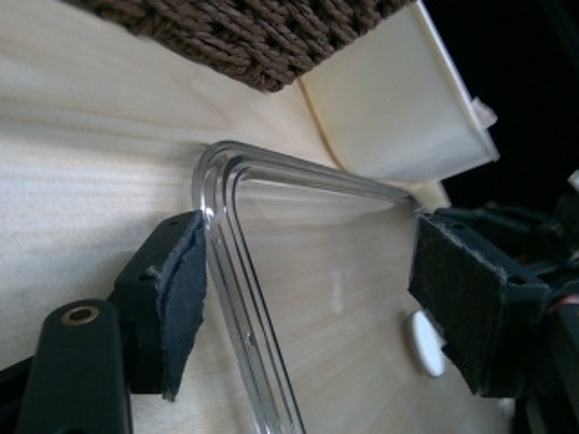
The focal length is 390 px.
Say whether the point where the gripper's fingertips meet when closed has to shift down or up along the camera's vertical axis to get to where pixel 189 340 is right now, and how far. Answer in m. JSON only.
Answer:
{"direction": "down", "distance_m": 0.017}

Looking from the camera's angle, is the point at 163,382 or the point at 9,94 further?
the point at 9,94

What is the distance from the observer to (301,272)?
0.158 metres

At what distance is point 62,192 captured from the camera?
88 mm

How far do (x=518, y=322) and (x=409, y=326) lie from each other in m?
0.168

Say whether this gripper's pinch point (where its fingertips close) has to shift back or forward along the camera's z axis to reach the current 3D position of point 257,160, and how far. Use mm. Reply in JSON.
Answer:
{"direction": "forward", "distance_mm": 37}

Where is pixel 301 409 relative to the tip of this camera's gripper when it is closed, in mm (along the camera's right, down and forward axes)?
(-2, 55, 13)

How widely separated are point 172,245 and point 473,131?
0.598ft

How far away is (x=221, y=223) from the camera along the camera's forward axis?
0.340 feet

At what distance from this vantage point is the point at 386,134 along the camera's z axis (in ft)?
0.726

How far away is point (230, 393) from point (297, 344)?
0.038 metres

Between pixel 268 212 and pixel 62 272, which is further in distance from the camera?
pixel 268 212

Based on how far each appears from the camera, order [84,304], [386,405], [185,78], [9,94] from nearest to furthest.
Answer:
1. [84,304]
2. [9,94]
3. [185,78]
4. [386,405]

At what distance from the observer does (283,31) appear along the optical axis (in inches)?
6.09

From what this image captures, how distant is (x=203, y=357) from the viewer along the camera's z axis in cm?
10.3

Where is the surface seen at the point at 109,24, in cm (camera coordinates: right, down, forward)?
(-5.6, -6.0, 12.0)

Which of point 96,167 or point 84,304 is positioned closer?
point 84,304

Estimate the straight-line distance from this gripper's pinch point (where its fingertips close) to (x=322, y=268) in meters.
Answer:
0.063

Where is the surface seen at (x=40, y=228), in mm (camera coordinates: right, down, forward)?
(-53, 2, 81)

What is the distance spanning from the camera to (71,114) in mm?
98

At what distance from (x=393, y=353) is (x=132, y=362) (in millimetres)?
164

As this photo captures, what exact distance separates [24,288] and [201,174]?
2.09 inches

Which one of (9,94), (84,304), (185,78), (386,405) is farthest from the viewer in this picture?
(386,405)

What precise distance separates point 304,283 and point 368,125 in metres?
0.109

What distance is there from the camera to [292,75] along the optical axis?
0.613ft

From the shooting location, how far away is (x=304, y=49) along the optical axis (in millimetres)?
172

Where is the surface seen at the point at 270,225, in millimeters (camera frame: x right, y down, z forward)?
(-8, 3, 153)
